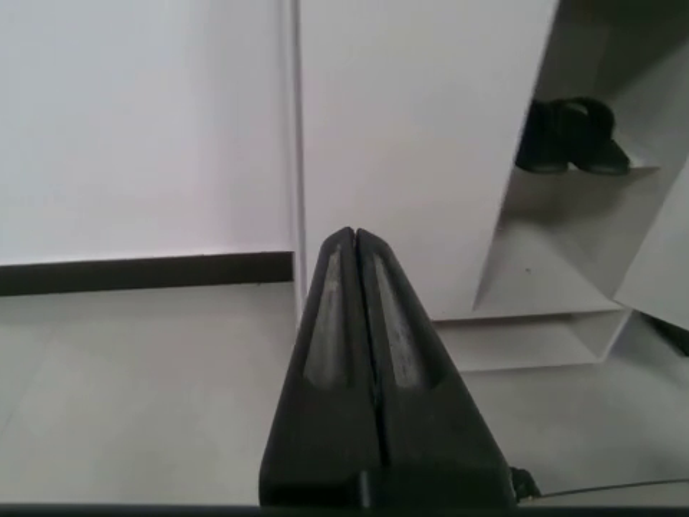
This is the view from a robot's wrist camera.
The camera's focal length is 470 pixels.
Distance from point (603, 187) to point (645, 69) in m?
About 0.121 m apart.

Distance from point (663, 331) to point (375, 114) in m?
About 0.509 m apart.

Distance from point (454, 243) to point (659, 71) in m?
About 0.260 m apart.

